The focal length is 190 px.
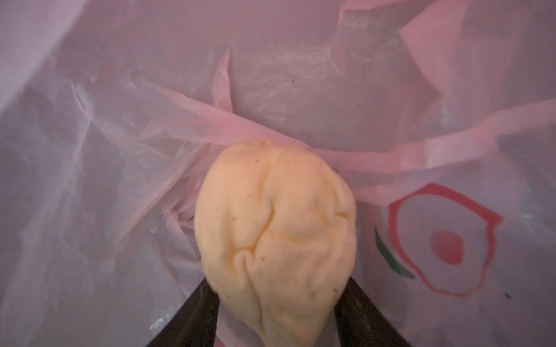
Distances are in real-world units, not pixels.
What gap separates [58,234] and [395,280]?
249 millimetres

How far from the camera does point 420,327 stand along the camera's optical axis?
0.091 metres

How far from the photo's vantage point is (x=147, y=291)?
131mm

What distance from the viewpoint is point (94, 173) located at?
17.0 cm

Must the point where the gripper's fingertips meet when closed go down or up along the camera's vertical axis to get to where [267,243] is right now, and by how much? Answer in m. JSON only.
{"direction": "up", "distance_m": 0.024}

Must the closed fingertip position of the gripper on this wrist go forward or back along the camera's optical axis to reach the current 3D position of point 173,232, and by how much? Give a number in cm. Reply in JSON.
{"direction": "forward", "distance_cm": 4.1}

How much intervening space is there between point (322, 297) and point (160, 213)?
124 millimetres

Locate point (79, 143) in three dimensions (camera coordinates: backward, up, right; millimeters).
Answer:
(-185, 22, -185)

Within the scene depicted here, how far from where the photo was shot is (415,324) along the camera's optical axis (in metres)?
0.092

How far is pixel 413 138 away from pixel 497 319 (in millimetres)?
84

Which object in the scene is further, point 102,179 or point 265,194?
point 102,179

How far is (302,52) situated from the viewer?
0.472ft

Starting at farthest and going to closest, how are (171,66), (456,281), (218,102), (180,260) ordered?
1. (171,66)
2. (218,102)
3. (180,260)
4. (456,281)

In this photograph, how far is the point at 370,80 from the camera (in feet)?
0.413

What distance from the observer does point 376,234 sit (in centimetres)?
10.5

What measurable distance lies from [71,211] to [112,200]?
4.2 centimetres

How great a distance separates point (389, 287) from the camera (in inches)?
3.85

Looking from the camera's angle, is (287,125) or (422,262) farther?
(287,125)

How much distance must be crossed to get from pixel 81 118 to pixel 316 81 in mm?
223

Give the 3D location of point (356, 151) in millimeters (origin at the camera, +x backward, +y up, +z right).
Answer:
(-118, 10, 49)

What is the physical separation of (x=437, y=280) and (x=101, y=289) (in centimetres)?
21.0

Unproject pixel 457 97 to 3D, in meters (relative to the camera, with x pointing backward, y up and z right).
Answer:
(-0.110, 0.038, 0.103)

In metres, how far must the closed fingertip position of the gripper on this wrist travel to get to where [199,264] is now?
0.056

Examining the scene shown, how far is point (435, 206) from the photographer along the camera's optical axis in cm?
10.1

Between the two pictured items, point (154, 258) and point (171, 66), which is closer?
point (154, 258)

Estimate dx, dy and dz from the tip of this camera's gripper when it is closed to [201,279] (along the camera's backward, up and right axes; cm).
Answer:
(-2.8, -1.5, -4.5)

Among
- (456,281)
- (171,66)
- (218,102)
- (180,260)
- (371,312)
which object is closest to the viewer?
(371,312)
